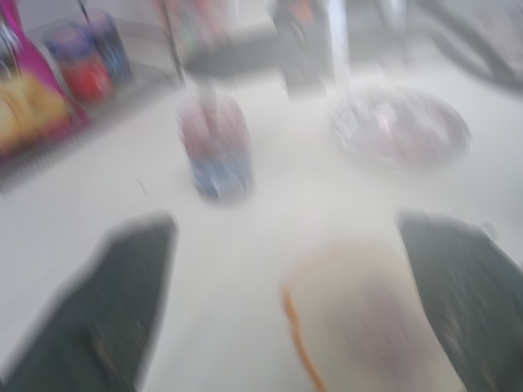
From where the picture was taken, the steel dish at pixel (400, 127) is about 36.3 cm away.
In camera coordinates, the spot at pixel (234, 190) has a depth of 31.3 cm.
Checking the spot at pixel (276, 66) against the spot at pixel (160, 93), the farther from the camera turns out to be the spot at pixel (160, 93).
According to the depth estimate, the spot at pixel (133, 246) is 7.1 cm from the camera.
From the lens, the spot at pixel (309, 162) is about 34.9 cm away.
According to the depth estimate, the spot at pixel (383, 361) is 19.9 cm from the camera.
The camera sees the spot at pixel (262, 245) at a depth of 27.9 cm.
